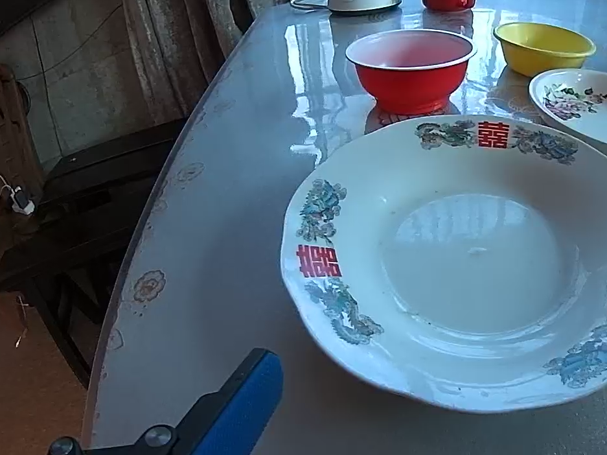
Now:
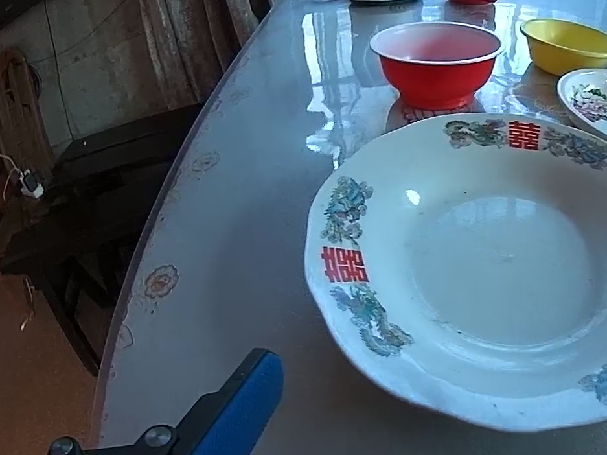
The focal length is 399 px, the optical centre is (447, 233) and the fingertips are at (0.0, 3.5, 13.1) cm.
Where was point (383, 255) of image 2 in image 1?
[358, 253]
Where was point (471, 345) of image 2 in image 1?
[441, 335]
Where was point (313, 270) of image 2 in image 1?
[289, 267]
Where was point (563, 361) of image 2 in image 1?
[532, 347]
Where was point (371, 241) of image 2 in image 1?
[344, 240]
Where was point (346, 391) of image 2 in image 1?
[325, 383]
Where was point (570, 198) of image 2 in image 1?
[539, 192]
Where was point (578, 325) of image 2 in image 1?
[546, 313]
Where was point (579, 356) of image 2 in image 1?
[548, 342]
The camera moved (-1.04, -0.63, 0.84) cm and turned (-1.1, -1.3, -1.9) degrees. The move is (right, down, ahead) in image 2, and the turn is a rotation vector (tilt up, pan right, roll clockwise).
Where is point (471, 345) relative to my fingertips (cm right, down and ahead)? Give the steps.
In image 1: (441, 335)
Lens distortion: small
Corrected for the turn = (441, 335) rotated by (1.1, 1.3, 1.9) degrees = (447, 327)
Parallax in x = 447 - 471 = -24 px
Pixels from centre = 447 - 447 = 0 px
Depth = (focal length * move right - pixels from centre * move ahead) / parallax = (399 * (-1.04) - 0 * 0.84) / (-24) = (-414.96 - 0) / (-24) = -414.96 / (-24) = 17.3 cm
Right of the camera: about 1.1 cm
Down from the camera: about 5.0 cm
From the fingertips = (right, down, depth) - fingertips = (1.1, 5.0, 17.3) - (0.0, 3.5, 13.1) = (1.1, 1.5, 4.2) cm
Between the fingers? no
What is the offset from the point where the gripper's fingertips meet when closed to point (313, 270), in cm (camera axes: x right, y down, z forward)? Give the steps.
In image 1: (289, 267)
Lens distortion: small
Corrected for the turn = (289, 267) rotated by (1.1, 1.3, 1.9) degrees = (299, 254)
Parallax in y = 254 - 270 = -16 px
Pixels from centre = 254 - 233 = 21 px
Depth = (focal length * move down - pixels from centre * move ahead) / parallax = (399 * (-0.63) - 21 * 0.84) / (-16) = (-251.37 - 17.64) / (-16) = -269.01 / (-16) = 16.8 cm
Right of the camera: about -5.9 cm
Down from the camera: about 1.6 cm
From the fingertips = (right, down, depth) - fingertips = (-5.9, 1.6, 16.8) - (0.0, 3.5, 13.1) = (-5.9, -1.9, 3.7) cm
Between the fingers? no
